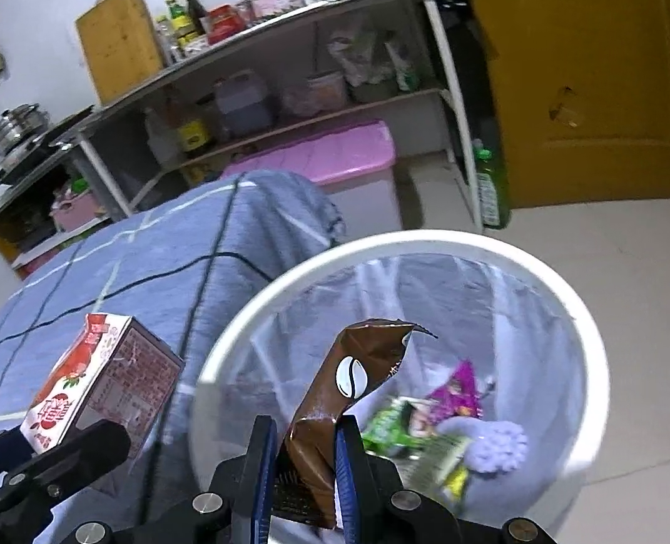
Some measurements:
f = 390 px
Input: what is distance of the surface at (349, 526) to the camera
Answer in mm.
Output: The depth is 72 mm.
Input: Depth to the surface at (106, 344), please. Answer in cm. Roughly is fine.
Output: 14 cm from the camera.
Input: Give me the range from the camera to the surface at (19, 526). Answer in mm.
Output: It's 62 mm away.
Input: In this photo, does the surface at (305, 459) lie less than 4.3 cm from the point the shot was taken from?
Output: No.
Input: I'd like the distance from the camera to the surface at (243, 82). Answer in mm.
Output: 1098 mm or so.
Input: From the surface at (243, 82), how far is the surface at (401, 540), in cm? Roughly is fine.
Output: Just about 126 cm.
